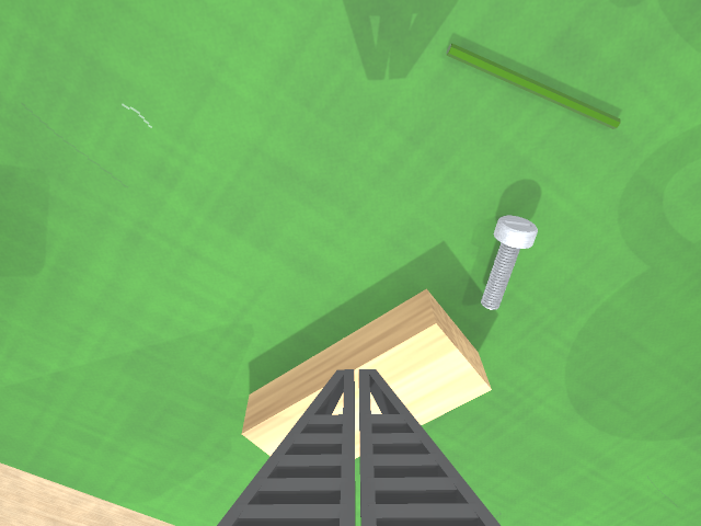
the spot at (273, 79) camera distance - 13 centimeters
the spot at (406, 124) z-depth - 13 centimeters
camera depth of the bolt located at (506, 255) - 15 centimeters
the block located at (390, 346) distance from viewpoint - 15 centimeters
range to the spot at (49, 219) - 15 centimeters
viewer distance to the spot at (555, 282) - 16 centimeters
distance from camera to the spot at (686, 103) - 13 centimeters
